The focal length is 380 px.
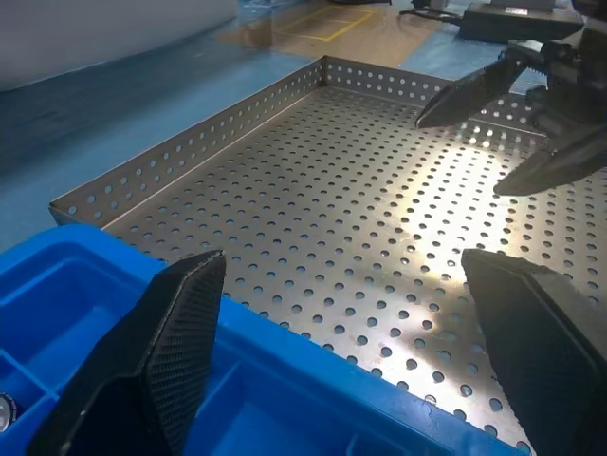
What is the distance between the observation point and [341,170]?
351 mm

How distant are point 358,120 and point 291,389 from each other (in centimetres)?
35.6

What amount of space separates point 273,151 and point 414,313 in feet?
0.730

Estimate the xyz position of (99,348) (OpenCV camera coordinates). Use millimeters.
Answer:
(-35, 20, 62)

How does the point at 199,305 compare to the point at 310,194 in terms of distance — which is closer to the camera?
the point at 199,305

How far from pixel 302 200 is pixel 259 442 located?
19.2 centimetres

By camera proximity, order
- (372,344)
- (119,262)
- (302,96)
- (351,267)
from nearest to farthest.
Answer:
(119,262) → (372,344) → (351,267) → (302,96)

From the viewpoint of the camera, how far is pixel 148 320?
0.222 feet

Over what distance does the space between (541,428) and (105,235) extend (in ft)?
0.651

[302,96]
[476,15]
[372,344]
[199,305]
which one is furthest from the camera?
[476,15]

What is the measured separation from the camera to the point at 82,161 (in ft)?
1.151

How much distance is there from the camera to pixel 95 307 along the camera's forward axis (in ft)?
0.696

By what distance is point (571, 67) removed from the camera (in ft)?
0.656

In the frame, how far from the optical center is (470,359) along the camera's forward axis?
0.202m

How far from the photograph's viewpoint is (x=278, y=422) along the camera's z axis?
0.563 ft

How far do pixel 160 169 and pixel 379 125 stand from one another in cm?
24.8

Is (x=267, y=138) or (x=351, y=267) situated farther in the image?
(x=267, y=138)

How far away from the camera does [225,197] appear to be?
31.7 centimetres

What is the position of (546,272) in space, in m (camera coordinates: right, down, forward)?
(0.051, 0.009, 0.077)

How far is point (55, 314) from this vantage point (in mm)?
194

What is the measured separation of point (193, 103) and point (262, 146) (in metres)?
0.143

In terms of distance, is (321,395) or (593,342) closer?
(593,342)

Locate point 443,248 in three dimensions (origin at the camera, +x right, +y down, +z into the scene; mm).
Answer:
(102, 13, 273)
